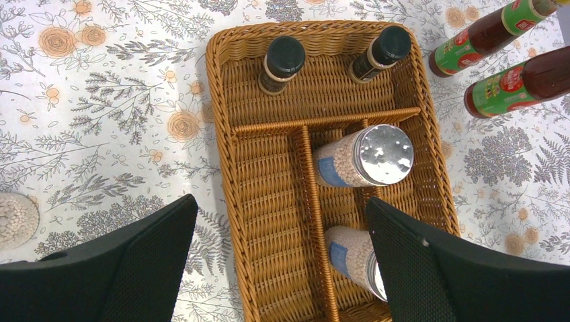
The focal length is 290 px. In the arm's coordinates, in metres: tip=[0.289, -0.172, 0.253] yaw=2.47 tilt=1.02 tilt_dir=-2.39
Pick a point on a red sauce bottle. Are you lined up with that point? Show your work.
Red sauce bottle: pixel (533, 83)
Where the gripper would land, going straight down: (241, 200)
Error right in the picture ≈ 0.304 m
Error up in the picture ≈ 0.130 m
Picture right, in the arm's axes = (cos(yaw), sin(yaw)) = (cos(2.47), sin(2.47)) = (-0.783, 0.622)
Picture up, in the arm's axes = (-sin(yaw), cos(yaw)) = (-0.622, -0.783)
Move = error right * picture right + error up * picture up = 0.304 * (-0.783, 0.622) + 0.130 * (-0.622, -0.783) = (-0.319, 0.087) m
Target = tip + move = (0.289, -0.172) + (-0.319, 0.087) = (-0.030, -0.085) m
Distance to move = sqrt((-0.319)^2 + 0.087^2) = 0.331 m
Lined up (within 0.02 m)? 0.331 >= 0.02, so no
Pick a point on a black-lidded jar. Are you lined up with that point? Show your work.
Black-lidded jar: pixel (388, 49)
Where the gripper would land, going straight down: (241, 200)
Error right in the picture ≈ 0.153 m
Error up in the picture ≈ 0.172 m
Picture right, in the arm's axes = (cos(yaw), sin(yaw)) = (cos(2.47), sin(2.47)) = (-0.783, 0.622)
Picture up, in the arm's axes = (-sin(yaw), cos(yaw)) = (-0.622, -0.783)
Move = error right * picture right + error up * picture up = 0.153 * (-0.783, 0.622) + 0.172 * (-0.622, -0.783) = (-0.227, -0.040) m
Target = tip + move = (0.289, -0.172) + (-0.227, -0.040) = (0.062, -0.212) m
Distance to move = sqrt((-0.227)^2 + (-0.040)^2) = 0.230 m
Lined up (within 0.02 m)? 0.230 >= 0.02, so no
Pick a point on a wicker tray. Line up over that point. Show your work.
Wicker tray: pixel (271, 127)
Where the gripper would land, going straight down: (241, 200)
Error right in the picture ≈ 0.029 m
Error up in the picture ≈ 0.086 m
Picture right, in the arm's axes = (cos(yaw), sin(yaw)) = (cos(2.47), sin(2.47)) = (-0.783, 0.622)
Picture up, in the arm's axes = (-sin(yaw), cos(yaw)) = (-0.622, -0.783)
Move = error right * picture right + error up * picture up = 0.029 * (-0.783, 0.622) + 0.086 * (-0.622, -0.783) = (-0.076, -0.049) m
Target = tip + move = (0.289, -0.172) + (-0.076, -0.049) = (0.213, -0.221) m
Distance to move = sqrt((-0.076)^2 + (-0.049)^2) = 0.090 m
Already lined up (within 0.02 m)? 0.090 >= 0.02, so no
